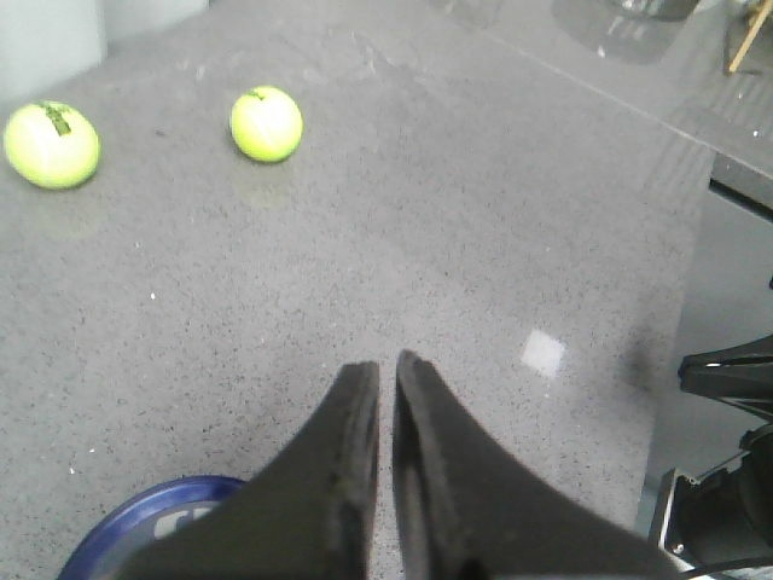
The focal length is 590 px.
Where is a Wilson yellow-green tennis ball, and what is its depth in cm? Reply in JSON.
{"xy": [50, 139], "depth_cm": 45.4}
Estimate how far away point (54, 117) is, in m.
0.463
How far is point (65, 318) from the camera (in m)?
0.433
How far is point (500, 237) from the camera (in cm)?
59.5
